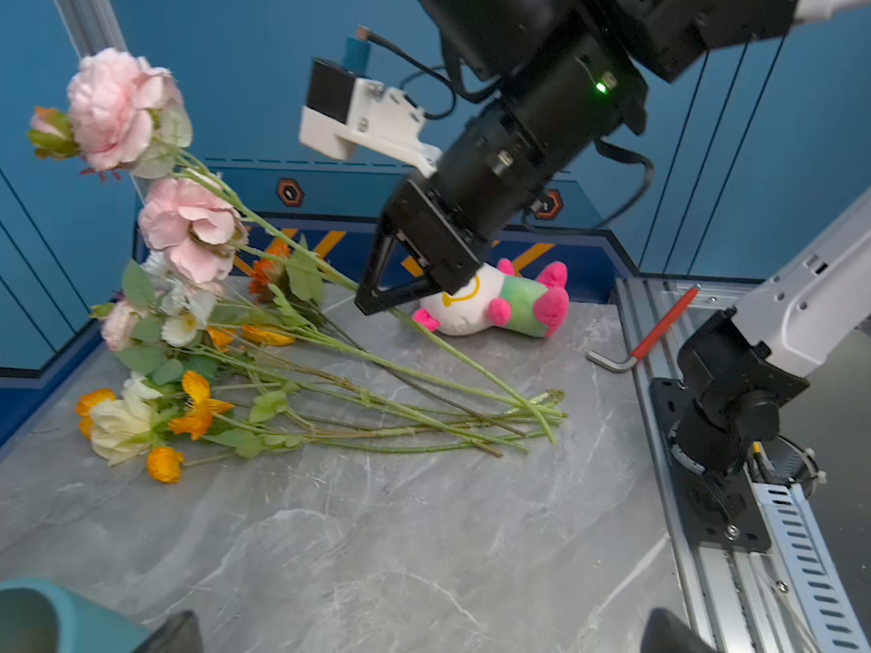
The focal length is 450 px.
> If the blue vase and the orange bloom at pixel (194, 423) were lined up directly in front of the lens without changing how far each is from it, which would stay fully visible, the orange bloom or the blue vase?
the blue vase
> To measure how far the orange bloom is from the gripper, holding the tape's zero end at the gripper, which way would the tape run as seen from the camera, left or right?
left
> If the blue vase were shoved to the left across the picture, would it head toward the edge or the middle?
the edge
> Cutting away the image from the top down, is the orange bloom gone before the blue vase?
yes
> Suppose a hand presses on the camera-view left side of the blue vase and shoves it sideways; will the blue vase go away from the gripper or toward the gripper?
toward the gripper
